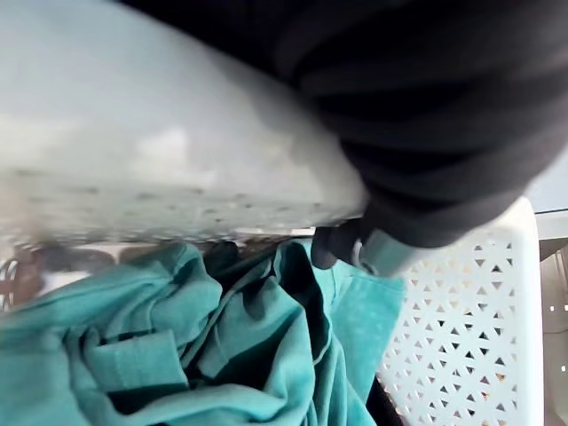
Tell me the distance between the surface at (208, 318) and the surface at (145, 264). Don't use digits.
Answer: Thirty-five millimetres
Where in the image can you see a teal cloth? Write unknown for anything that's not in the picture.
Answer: (178, 347)
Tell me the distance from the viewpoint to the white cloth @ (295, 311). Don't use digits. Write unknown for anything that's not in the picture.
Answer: unknown
